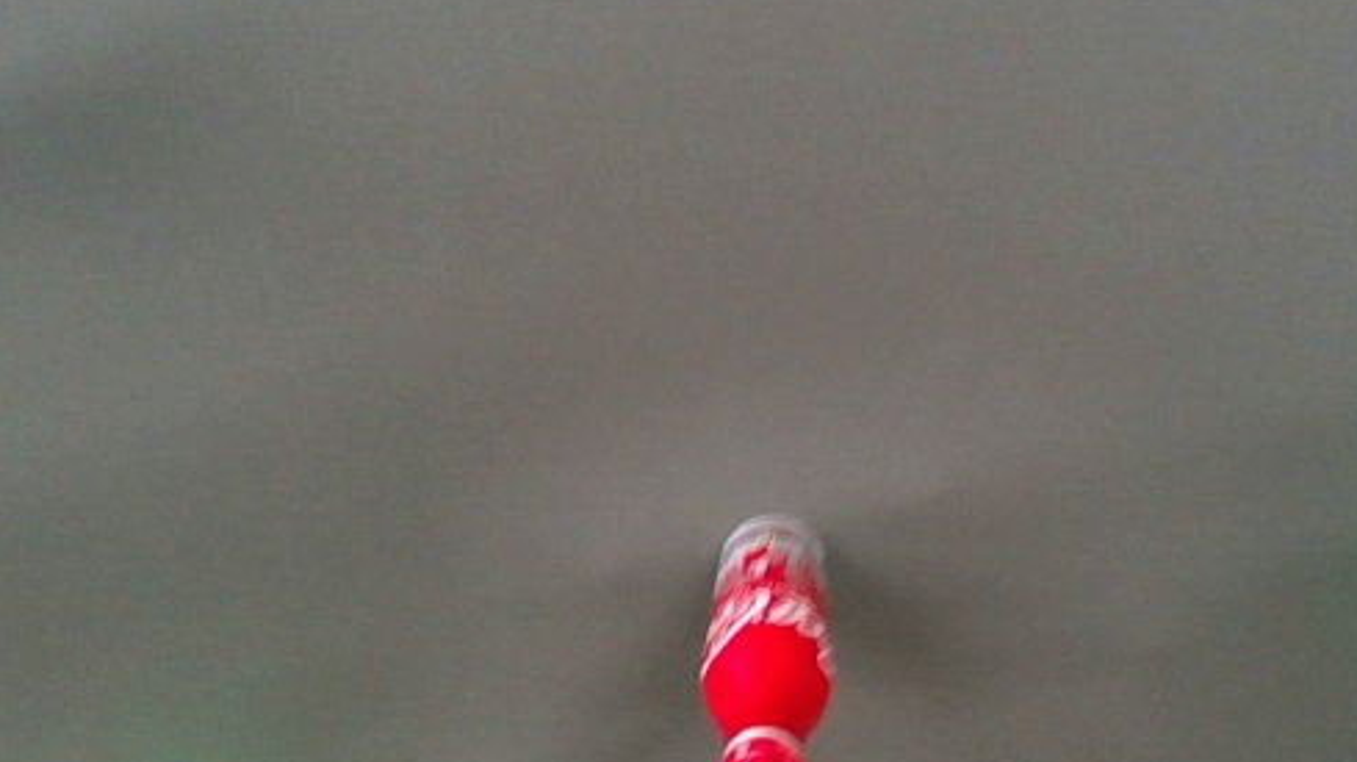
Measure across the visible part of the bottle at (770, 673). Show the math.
True size ≈ 4.8 cm
Opposite edges: (702, 673), (832, 673)
Apparent size = 832 - 702 = 130 px
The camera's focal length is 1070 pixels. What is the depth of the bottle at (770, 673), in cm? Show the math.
Distance from the camera = focal length × true size / apparent size = 1070 × 4.8 / 130 = 39.5 cm
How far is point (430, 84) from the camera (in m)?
0.45
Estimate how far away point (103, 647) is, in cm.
53.6
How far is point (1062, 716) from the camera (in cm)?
55.3
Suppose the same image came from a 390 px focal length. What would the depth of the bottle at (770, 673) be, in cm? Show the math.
Distance from the camera = focal length × true size / apparent size = 390 × 4.8 / 130 = 14.4 cm
